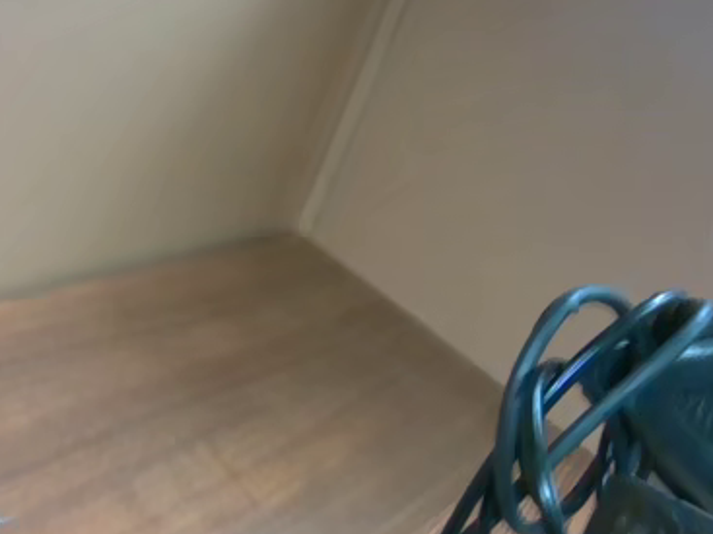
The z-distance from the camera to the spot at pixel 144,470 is 582 mm.
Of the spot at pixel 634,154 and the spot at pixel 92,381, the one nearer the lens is the spot at pixel 92,381.
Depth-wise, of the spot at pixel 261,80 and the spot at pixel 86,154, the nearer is the spot at pixel 86,154.
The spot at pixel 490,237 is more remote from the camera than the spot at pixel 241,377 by 193 mm.
